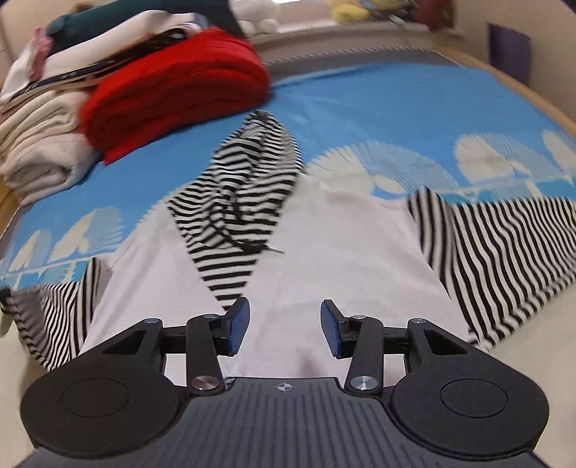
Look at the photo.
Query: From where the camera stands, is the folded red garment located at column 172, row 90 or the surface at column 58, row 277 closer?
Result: The surface at column 58, row 277, it seems.
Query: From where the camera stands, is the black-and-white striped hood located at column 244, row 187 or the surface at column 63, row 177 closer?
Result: The black-and-white striped hood located at column 244, row 187, it seems.
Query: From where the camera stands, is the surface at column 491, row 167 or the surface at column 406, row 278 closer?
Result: The surface at column 406, row 278, it seems.
